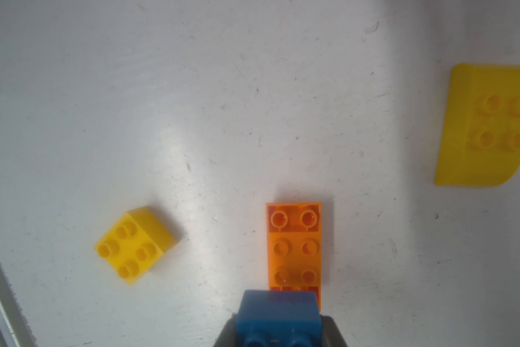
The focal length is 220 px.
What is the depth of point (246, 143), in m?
0.139
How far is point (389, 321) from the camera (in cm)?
15.2
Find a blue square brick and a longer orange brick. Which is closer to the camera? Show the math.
Blue square brick: at (278, 318), depth ≈ 8.1 cm
Longer orange brick: at (294, 248), depth ≈ 12.7 cm
Comparison: 8.1 < 12.7
Closer to the camera: blue square brick
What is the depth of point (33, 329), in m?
0.165
